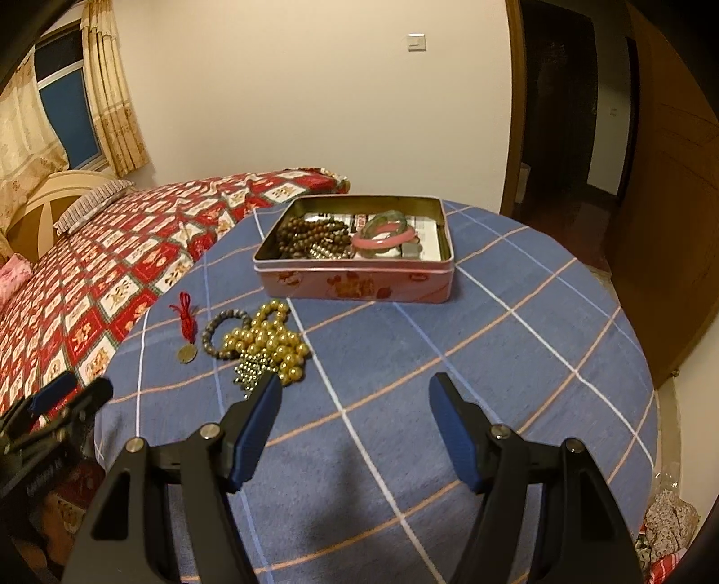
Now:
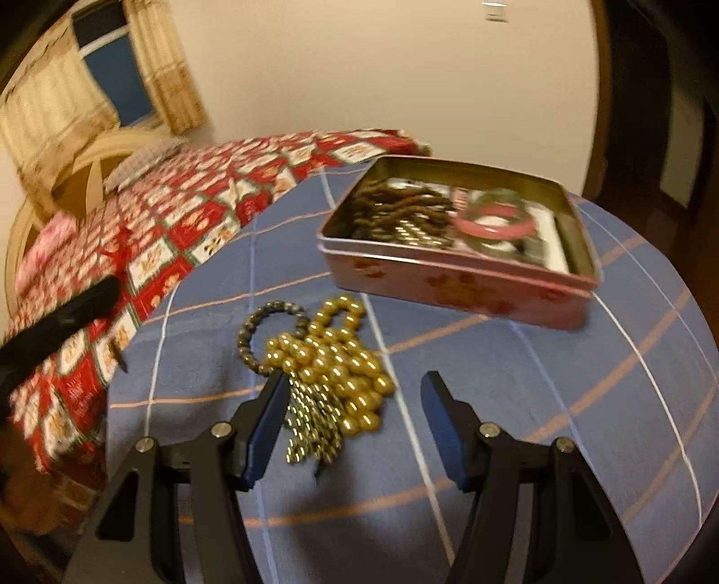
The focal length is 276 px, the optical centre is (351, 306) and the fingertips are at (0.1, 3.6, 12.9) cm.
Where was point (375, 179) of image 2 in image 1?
[294, 216]
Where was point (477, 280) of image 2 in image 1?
[359, 275]
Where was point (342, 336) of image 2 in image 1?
[274, 325]
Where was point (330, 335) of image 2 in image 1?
[266, 325]
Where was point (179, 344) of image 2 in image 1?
[157, 350]
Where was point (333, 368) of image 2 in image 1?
[268, 341]
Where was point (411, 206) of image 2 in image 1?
[320, 233]
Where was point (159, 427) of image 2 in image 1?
[145, 419]
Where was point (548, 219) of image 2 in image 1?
[431, 227]
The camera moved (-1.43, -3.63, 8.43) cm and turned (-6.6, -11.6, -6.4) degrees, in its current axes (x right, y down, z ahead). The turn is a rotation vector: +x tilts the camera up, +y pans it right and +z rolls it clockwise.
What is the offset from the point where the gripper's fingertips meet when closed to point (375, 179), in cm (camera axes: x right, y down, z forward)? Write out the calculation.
Match in image 1: (294, 216)
Lens distortion: too large to triangulate
Estimated depth ~ 26.2 cm
Right of the camera ~ 2.5 cm
Down from the camera ~ -13.1 cm
Offset = (right, down, depth) - fingertips = (2.5, -13.1, 26.2) - (0.1, 3.6, 12.9) = (2.4, -16.7, 13.3) cm
Between the fingers? no
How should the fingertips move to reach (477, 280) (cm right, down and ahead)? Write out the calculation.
Match in image 1: (359, 275)
Lens distortion: too large to triangulate
Estimated depth ~ 15.7 cm
Right of the camera ~ 7.8 cm
Down from the camera ~ -1.6 cm
Offset = (right, down, depth) - fingertips = (7.8, -1.6, 15.7) - (0.1, 3.6, 12.9) = (7.7, -5.2, 2.8) cm
Between the fingers? no
